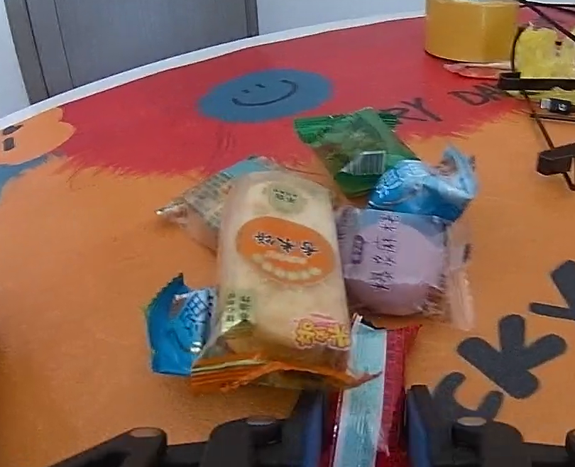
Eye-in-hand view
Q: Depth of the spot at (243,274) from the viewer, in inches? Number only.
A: 5.9
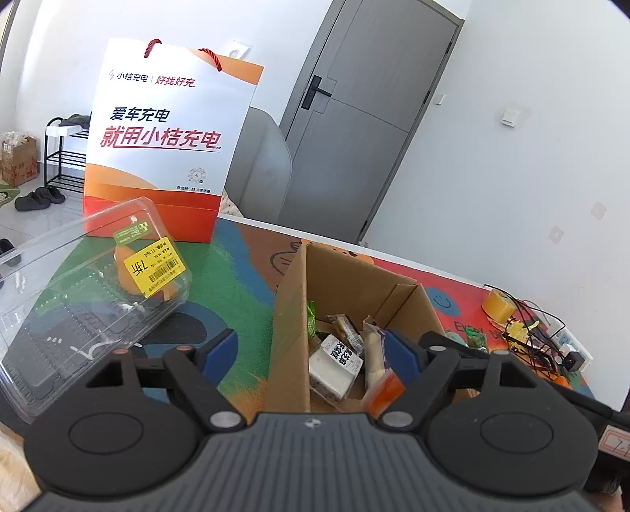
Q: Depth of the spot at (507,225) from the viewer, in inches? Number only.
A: 40.1
